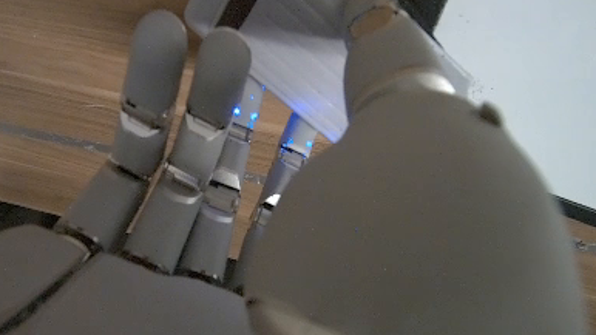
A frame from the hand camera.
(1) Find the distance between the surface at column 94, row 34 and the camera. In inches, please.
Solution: It's roughly 9.0 in from the lens.
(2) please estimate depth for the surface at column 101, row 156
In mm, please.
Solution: 356 mm.
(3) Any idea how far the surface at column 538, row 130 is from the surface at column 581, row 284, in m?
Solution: About 0.253 m apart.
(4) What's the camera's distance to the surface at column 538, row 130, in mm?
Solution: That's 243 mm.
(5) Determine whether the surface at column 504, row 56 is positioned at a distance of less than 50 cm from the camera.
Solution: yes
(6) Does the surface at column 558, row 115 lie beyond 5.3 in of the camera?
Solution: yes
